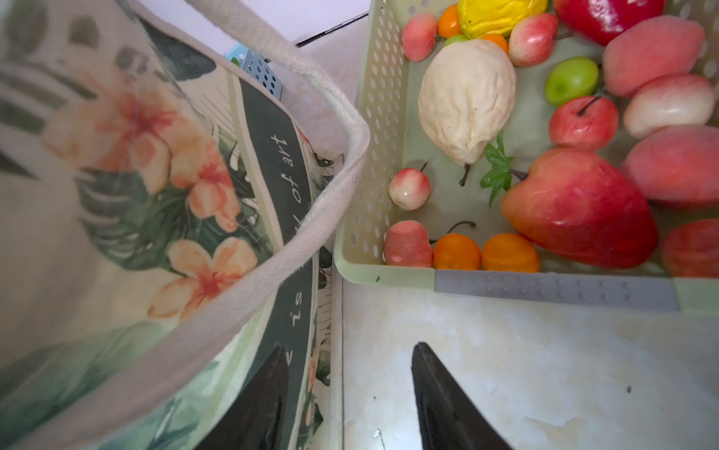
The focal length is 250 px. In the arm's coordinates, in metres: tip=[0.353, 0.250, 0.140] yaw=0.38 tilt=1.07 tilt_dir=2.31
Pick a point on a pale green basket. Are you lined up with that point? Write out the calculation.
Pale green basket: pixel (385, 276)
Spot straight below the gripper: (436, 357)
Error right in the image ≈ 0.001 m
Error up in the image ≈ 0.037 m
Image right, in the arm's axes = (cos(yaw), sin(yaw)) = (cos(0.38), sin(0.38)) = (0.929, 0.371)
Image up, in the arm's axes = (-sin(yaw), cos(yaw)) = (-0.371, 0.929)
Move = error right × image right + error up × image up = 0.001 × (0.929, 0.371) + 0.037 × (-0.371, 0.929) = (-0.013, 0.035) m
Target = tip + move = (0.353, 0.250) + (-0.013, 0.035) = (0.340, 0.285) m
Length of the move = √((-0.013)² + 0.035²) = 0.037 m
Lined up (within 0.02 m)? 0.037 ≥ 0.02, so no
